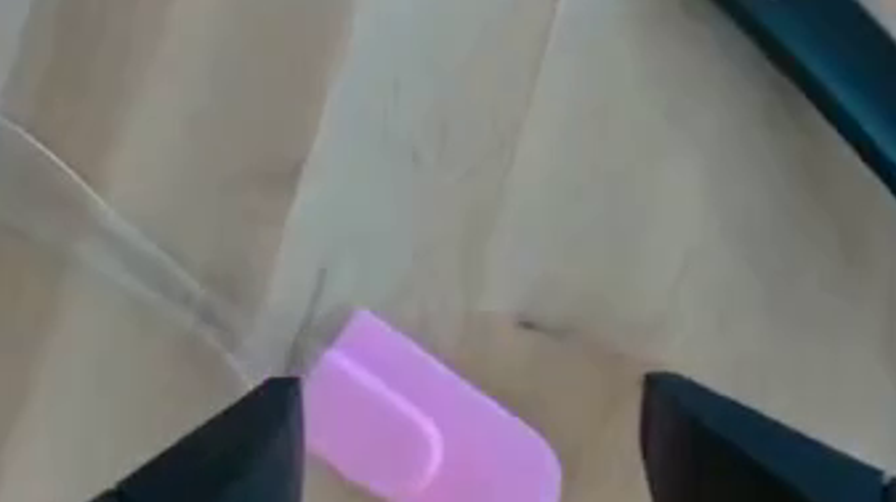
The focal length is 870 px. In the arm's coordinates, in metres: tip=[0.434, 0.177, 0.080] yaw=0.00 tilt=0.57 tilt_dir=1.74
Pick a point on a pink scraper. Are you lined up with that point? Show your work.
Pink scraper: pixel (437, 447)
Spot straight below the gripper: (497, 433)
Offset right in the image: about -0.013 m
Offset up in the image: about -0.003 m
Image right, in the arm's axes = (cos(yaw), sin(yaw)) = (cos(0.00), sin(0.00)) = (1.000, 0.000)
Image up, in the arm's axes = (-sin(yaw), cos(yaw)) = (0.000, 1.000)
Move = offset right * image right + offset up * image up = -0.013 * (1.000, 0.000) + (-0.003) * (0.000, 1.000) = (-0.013, -0.003) m
Goal = tip + move = (0.434, 0.177) + (-0.013, -0.003) = (0.421, 0.174) m
Distance to move = sqrt((-0.013)^2 + (-0.003)^2) = 0.013 m
Lined up (within 0.02 m)? 0.013 < 0.02, so yes
